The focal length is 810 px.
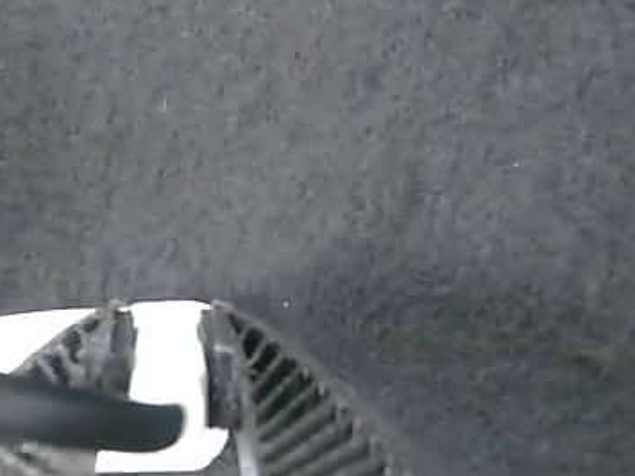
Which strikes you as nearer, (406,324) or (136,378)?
(136,378)

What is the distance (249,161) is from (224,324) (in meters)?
0.046

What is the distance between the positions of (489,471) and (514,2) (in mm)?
86

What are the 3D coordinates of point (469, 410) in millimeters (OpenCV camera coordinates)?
(27, 31, 153)

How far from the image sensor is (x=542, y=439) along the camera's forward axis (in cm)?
15.1

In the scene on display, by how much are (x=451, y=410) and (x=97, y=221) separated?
0.257 feet

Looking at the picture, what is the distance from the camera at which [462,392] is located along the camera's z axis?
15.3cm

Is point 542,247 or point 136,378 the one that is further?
point 542,247

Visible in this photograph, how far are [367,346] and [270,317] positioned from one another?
19 millimetres

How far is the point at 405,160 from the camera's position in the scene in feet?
0.514

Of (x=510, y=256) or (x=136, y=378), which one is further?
(x=510, y=256)

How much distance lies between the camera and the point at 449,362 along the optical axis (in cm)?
15.4

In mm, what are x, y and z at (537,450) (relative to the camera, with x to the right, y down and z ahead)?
(39, 38, 151)

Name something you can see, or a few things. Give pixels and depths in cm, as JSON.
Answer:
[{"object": "small white plug", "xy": [170, 373], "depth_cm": 11.9}]

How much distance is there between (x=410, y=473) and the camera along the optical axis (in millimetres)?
93

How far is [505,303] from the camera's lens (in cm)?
15.3

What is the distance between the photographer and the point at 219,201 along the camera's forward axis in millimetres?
160

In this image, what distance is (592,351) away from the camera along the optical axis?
0.151 meters
